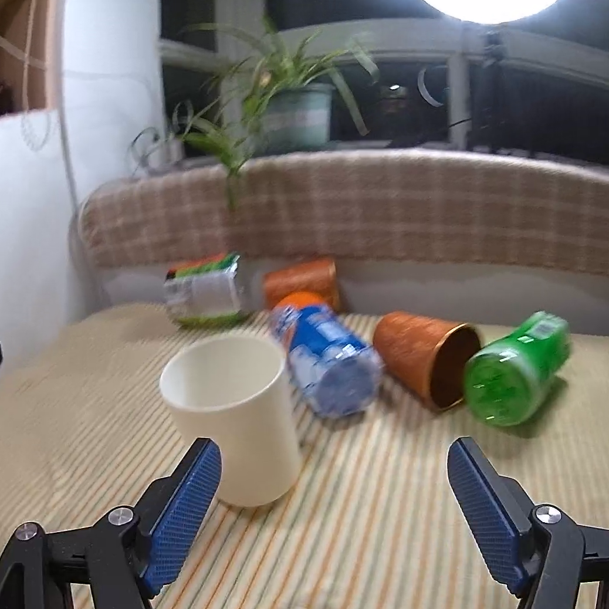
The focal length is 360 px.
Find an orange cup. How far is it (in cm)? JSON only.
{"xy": [424, 351], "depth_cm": 26.4}
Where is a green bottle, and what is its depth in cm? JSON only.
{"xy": [509, 378], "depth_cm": 24.1}
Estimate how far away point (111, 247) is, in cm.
51.7
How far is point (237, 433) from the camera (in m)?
0.18
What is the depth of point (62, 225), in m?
0.47
